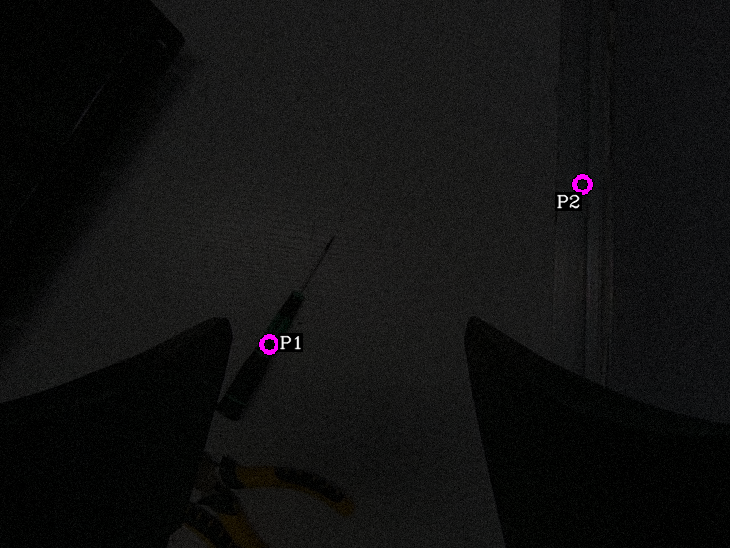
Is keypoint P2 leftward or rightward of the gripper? right
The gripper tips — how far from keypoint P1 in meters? 0.179
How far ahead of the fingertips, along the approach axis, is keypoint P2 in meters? 0.207
